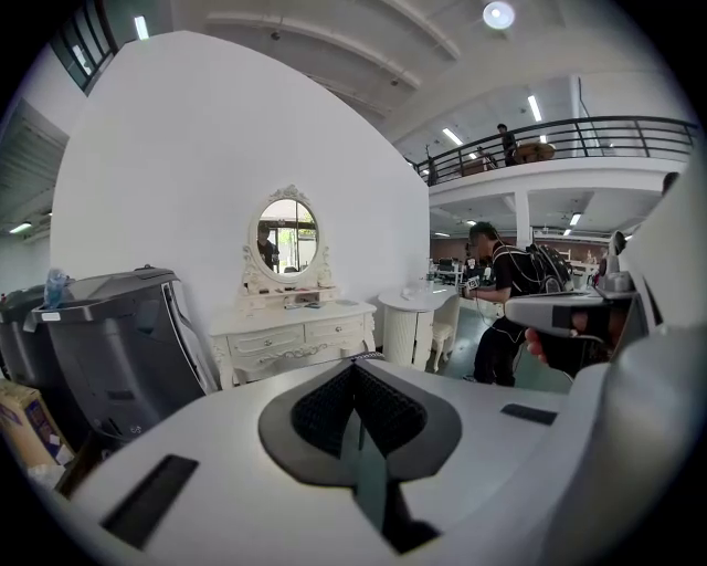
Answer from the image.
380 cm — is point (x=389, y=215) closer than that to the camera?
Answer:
Yes.
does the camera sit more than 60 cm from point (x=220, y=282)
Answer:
Yes.
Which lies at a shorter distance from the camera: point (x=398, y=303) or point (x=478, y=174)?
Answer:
Point (x=398, y=303).
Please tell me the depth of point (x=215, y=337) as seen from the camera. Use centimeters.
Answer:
~65 cm.
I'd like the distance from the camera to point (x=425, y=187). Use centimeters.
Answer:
~196 cm.
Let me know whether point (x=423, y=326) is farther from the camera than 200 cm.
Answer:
No.
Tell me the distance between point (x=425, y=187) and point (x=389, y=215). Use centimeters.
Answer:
~89 cm.
